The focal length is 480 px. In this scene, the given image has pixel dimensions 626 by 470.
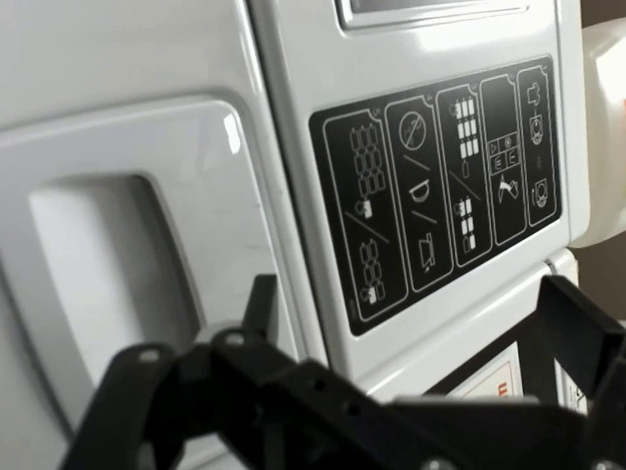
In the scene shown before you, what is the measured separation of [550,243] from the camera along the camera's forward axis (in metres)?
0.337

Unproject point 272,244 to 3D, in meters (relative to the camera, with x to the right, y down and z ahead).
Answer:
(-0.018, 0.004, 0.209)

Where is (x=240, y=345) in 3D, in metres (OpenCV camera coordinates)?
(-0.017, 0.026, 0.112)

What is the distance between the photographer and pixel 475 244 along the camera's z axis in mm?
286

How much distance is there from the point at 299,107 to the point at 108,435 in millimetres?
152

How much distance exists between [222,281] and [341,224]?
62mm

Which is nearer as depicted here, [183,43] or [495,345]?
[183,43]

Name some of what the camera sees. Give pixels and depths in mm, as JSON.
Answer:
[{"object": "black instruction panel", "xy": [436, 196], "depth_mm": 260}, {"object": "white washing machine", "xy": [293, 71], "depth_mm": 200}]

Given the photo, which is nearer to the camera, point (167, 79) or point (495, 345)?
point (167, 79)

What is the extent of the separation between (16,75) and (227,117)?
0.234 feet

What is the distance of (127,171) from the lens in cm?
17.4

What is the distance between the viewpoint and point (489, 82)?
0.904 ft

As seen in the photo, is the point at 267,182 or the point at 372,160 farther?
the point at 372,160

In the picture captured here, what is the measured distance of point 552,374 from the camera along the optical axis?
0.392 m

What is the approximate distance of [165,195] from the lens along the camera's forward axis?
181mm

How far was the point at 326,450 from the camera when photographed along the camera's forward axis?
8.1 cm

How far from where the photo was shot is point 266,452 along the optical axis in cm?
9.9

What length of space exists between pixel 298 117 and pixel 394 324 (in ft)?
0.394
